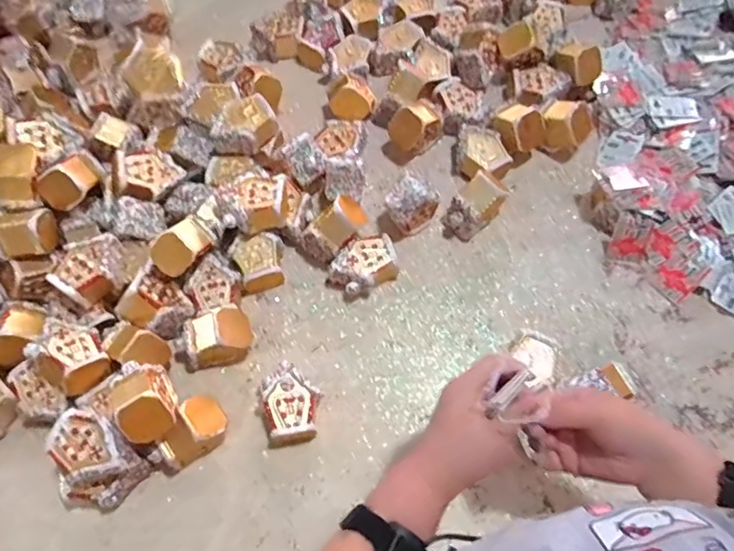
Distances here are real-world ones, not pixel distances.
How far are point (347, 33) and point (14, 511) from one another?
76.8cm

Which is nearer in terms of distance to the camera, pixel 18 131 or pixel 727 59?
pixel 18 131

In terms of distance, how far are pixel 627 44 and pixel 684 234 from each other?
1.119 ft

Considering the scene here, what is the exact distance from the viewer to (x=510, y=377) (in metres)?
0.427

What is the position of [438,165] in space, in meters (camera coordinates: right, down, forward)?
(0.100, -0.155, 0.764)

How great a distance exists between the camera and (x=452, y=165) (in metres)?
0.753

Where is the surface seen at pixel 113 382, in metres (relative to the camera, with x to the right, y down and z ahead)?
(-0.256, 0.108, 0.549)

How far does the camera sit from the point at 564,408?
440mm

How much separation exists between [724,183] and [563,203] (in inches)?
7.93

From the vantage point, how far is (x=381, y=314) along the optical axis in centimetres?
68.3

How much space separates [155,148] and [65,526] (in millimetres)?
448

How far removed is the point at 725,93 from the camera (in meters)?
0.763

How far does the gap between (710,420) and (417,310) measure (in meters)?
0.361

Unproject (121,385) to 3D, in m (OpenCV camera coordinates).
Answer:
(-0.244, 0.109, 0.539)

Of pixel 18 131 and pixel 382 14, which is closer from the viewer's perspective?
pixel 18 131

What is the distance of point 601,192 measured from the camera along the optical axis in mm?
693

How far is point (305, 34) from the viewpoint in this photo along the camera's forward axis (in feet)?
2.715

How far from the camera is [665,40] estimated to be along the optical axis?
33.56 inches

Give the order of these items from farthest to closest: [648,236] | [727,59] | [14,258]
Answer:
[727,59] > [648,236] > [14,258]

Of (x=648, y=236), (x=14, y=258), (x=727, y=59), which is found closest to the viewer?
(x=14, y=258)

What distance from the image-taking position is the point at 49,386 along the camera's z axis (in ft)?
1.966

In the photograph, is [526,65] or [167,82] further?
[526,65]

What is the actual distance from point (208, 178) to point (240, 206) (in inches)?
3.84
